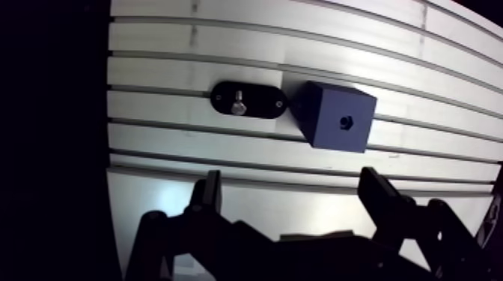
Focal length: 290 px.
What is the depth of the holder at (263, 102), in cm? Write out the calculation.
True span ≈ 4.5 cm
Edge pixels: (244, 116), (248, 82)
Span in the image = √((248 − 244)² + (116 − 82)²) = 34 px
Distance from the camera = focal length × true span / span in the image = 290 × 4.5 / 34 = 38.4 cm
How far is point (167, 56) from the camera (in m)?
0.38
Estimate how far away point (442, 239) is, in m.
0.10
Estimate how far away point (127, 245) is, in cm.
46.2
